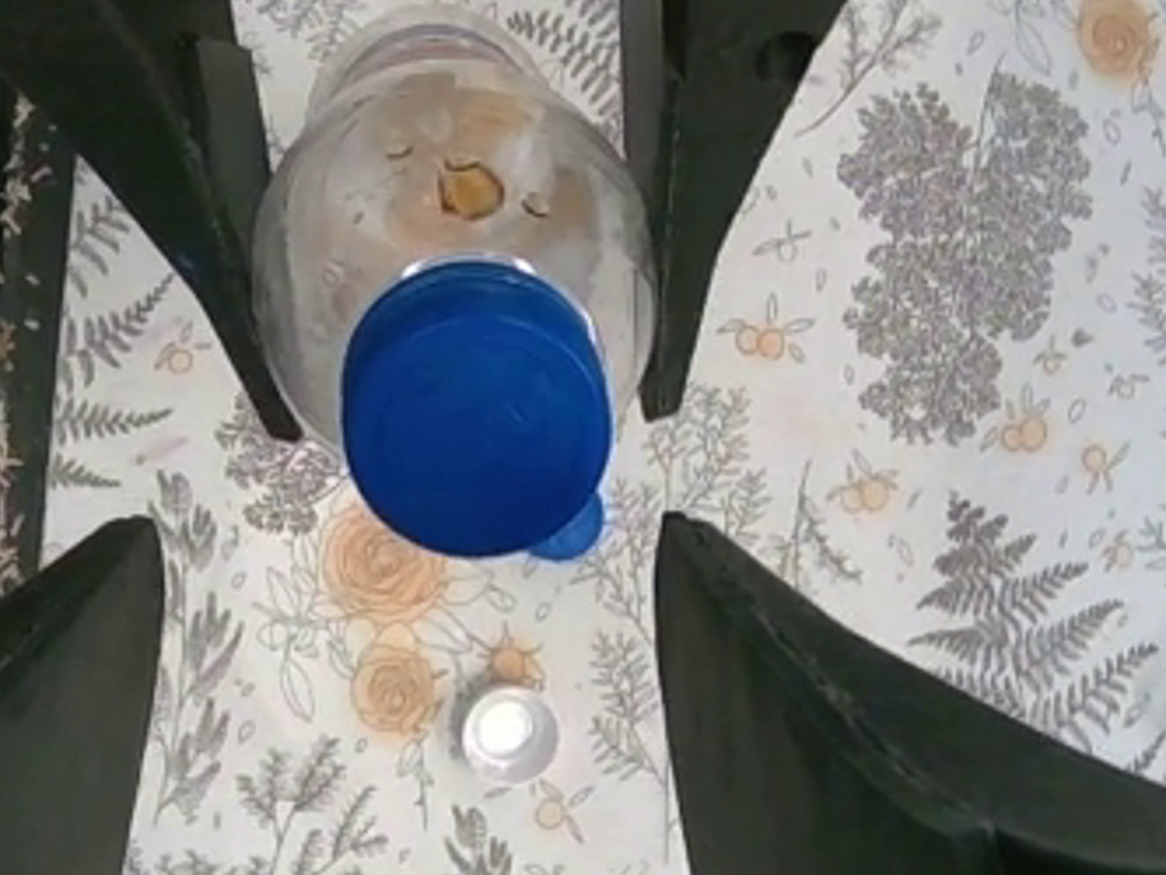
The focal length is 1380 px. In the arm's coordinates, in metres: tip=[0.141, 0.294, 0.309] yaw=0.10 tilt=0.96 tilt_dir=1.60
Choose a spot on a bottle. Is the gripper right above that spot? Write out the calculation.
Bottle: at (456, 264)
Going straight down, the gripper lands at: (407, 545)
Offset right in the image ≈ 0.006 m
Offset up in the image ≈ 0.032 m
Image right, in the arm's axes = (cos(yaw), sin(yaw)) = (cos(0.10), sin(0.10)) = (0.995, 0.100)
Image up, in the arm's axes = (-sin(yaw), cos(yaw)) = (-0.100, 0.995)
Move = offset right × image right + offset up × image up = 0.006 × (0.995, 0.100) + 0.032 × (-0.100, 0.995) = (0.003, 0.032) m
Goal = tip + move = (0.141, 0.294) + (0.003, 0.032) = (0.144, 0.326) m
Length of the move = √(0.003² + 0.032²) = 0.032 m
Lined up (within 0.02 m)? 0.032 ≥ 0.02, so no
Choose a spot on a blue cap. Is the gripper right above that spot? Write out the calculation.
Blue cap: at (477, 414)
Going straight down, the gripper lands at: (407, 545)
Offset right in the image ≈ 0.007 m
Offset up in the image ≈ 0.014 m
Image right, in the arm's axes = (cos(yaw), sin(yaw)) = (cos(0.10), sin(0.10)) = (0.995, 0.100)
Image up, in the arm's axes = (-sin(yaw), cos(yaw)) = (-0.100, 0.995)
Move = offset right × image right + offset up × image up = 0.007 × (0.995, 0.100) + 0.014 × (-0.100, 0.995) = (0.006, 0.015) m
Goal = tip + move = (0.141, 0.294) + (0.006, 0.015) = (0.147, 0.309) m
Length of the move = √(0.006² + 0.015²) = 0.016 m
Lined up (within 0.02 m)? 0.016 < 0.02, so yes
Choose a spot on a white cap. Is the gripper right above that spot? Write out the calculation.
White cap: at (509, 736)
Going straight down, the gripper lands at: (407, 545)
Offset right in the image ≈ 0.061 m
Offset up in the image ≈ -0.073 m
Image right, in the arm's axes = (cos(yaw), sin(yaw)) = (cos(0.10), sin(0.10)) = (0.995, 0.100)
Image up, in the arm's axes = (-sin(yaw), cos(yaw)) = (-0.100, 0.995)
Move = offset right × image right + offset up × image up = 0.061 × (0.995, 0.100) + (-0.073) × (-0.100, 0.995) = (0.068, -0.067) m
Goal = tip + move = (0.141, 0.294) + (0.068, -0.067) = (0.209, 0.227) m
Length of the move = √(0.068² + (-0.067)²) = 0.095 m
Lined up (within 0.02 m)? 0.095 ≥ 0.02, so no
